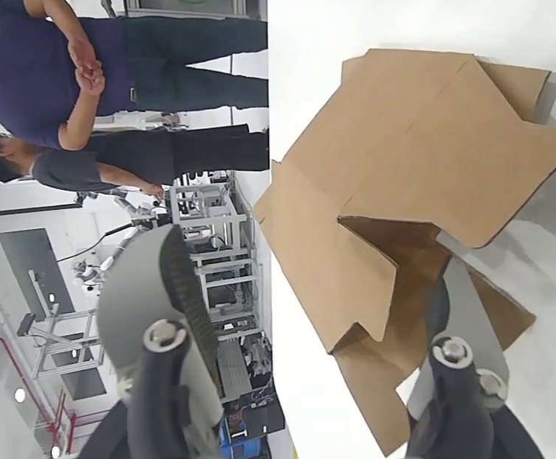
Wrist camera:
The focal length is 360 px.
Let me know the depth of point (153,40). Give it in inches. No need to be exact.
62
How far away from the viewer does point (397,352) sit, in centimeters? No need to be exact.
15
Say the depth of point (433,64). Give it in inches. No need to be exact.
6
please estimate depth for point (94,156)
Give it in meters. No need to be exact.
1.85
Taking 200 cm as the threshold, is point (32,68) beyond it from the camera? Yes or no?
no
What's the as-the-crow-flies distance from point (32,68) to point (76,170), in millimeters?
495
